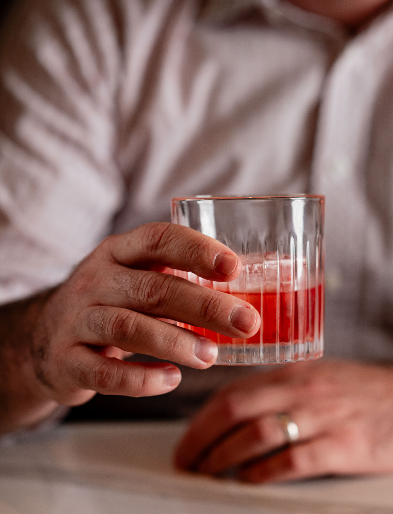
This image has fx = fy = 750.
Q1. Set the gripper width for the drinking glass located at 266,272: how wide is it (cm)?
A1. roughly 9cm

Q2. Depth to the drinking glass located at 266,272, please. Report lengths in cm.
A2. 41cm.

